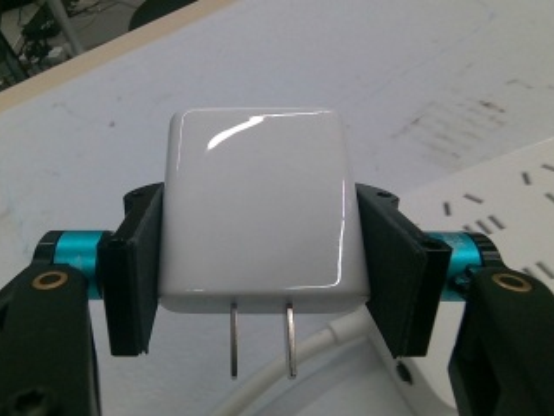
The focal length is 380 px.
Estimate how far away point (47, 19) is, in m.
1.93
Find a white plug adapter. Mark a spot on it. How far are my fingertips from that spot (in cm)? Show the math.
Where the fingertips would meet: at (255, 232), depth ≈ 11.4 cm
White plug adapter: at (262, 247), depth ≈ 9.3 cm
Ahead = object depth − fingertip depth = 9.3 − 11.4 = -2.1 cm
Right of the fingertips ≈ 0.0 cm
Down from the fingertips ≈ 0.2 cm
Straight-line distance = √(ahead² + right² + down²) = √((-2.1)² + 0.0² + 0.2²) = 2.1 cm
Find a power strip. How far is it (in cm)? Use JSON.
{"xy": [518, 200], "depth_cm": 16.7}
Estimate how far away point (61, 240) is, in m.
0.09
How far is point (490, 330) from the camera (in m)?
0.06
